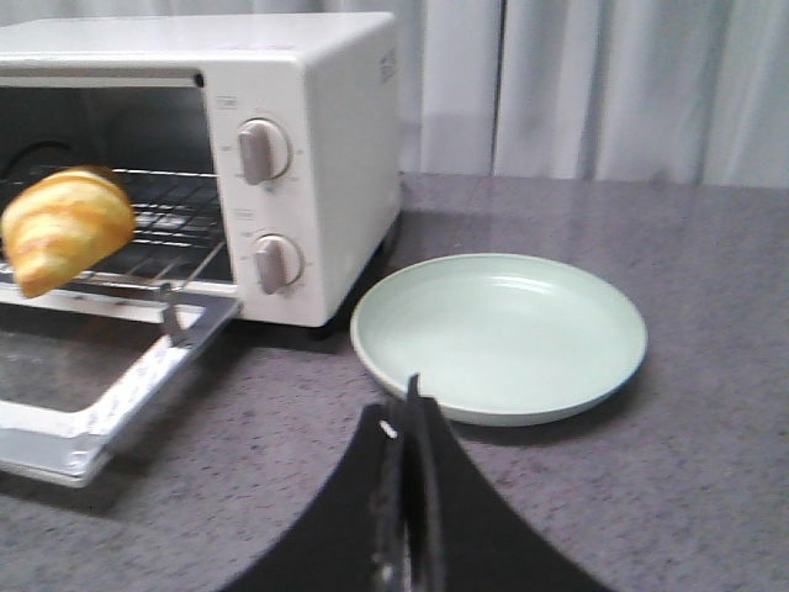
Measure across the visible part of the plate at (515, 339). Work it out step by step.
Real size ≈ 19.3 cm
Edge pixels: (351, 339), (646, 339)
Size in pixels = 646 - 351 = 295 px
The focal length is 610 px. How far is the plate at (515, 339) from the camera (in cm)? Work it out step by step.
Distance from the camera = focal length × real size / size in pixels = 610 × 19.3 / 295 = 39.9 cm
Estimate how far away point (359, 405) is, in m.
0.387
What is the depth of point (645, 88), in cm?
66.0
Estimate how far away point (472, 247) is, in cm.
58.1
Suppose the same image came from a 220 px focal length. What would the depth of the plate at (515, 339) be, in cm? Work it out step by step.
Distance from the camera = focal length × real size / size in pixels = 220 × 19.3 / 295 = 14.4 cm
